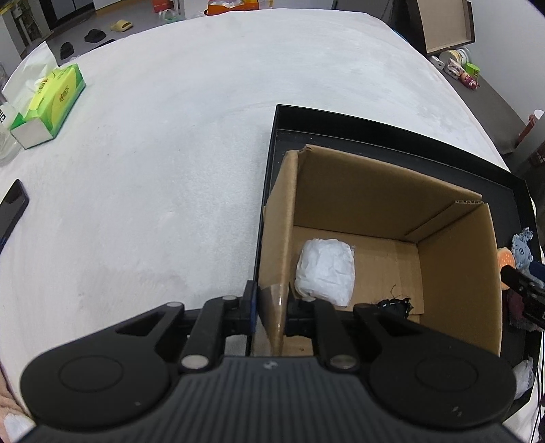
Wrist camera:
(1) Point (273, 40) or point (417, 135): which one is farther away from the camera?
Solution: point (273, 40)
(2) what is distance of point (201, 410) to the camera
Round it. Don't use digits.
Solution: four centimetres
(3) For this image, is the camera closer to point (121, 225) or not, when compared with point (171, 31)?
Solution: yes
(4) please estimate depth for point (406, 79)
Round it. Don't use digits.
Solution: thirty-five centimetres
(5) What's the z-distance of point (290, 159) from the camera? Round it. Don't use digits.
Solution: thirteen centimetres
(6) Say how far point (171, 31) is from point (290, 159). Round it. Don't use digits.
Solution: forty-seven centimetres
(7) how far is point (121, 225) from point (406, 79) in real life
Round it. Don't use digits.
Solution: forty-eight centimetres
